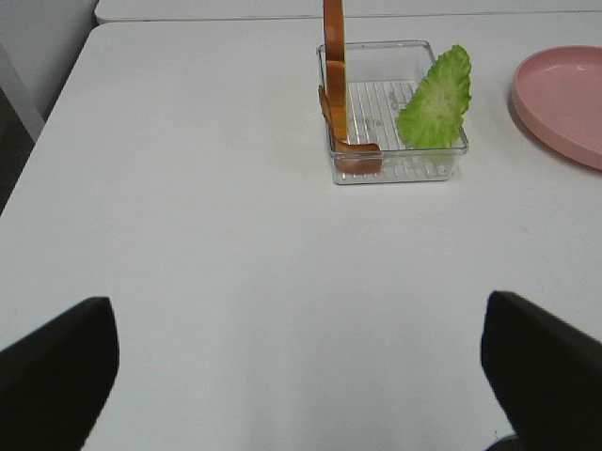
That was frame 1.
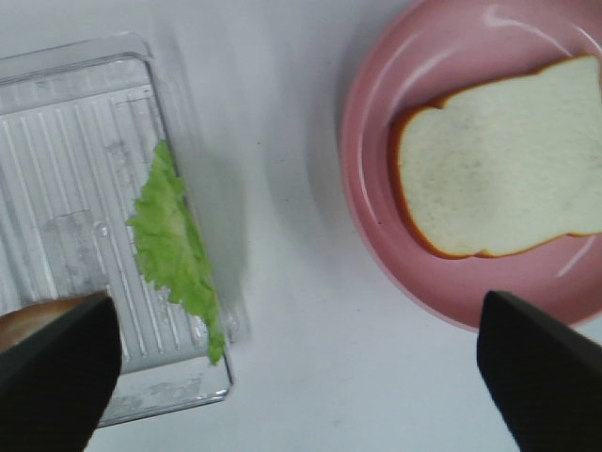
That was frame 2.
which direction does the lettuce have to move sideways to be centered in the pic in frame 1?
left
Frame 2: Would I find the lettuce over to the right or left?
left
